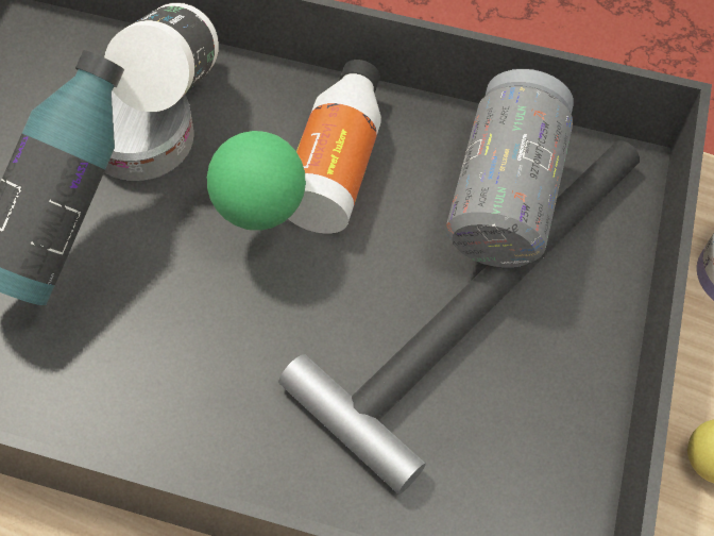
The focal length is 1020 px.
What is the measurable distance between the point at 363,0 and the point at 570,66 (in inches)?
57.43

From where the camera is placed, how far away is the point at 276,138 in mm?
689

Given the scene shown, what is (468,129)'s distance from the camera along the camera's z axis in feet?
2.69

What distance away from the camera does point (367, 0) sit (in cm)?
216.2

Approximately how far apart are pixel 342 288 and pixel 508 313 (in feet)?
0.40

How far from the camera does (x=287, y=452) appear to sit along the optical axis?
68.2 centimetres

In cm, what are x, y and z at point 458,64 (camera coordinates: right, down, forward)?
(7.9, -15.9, 80.1)

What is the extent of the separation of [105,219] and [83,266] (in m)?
0.04

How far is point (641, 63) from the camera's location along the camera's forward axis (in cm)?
210.2

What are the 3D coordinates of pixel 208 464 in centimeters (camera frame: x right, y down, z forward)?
(-9.9, 13.0, 67.5)

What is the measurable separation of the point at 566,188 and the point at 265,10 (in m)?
0.27

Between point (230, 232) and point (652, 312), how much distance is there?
312 millimetres

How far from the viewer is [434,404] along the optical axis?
703 mm

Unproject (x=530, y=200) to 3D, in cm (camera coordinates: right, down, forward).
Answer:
(11.5, -4.5, 68.0)

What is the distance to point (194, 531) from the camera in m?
0.66

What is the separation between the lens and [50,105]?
2.180 ft

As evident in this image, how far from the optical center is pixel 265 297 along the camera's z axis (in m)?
0.74

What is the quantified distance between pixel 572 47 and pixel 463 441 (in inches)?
62.27
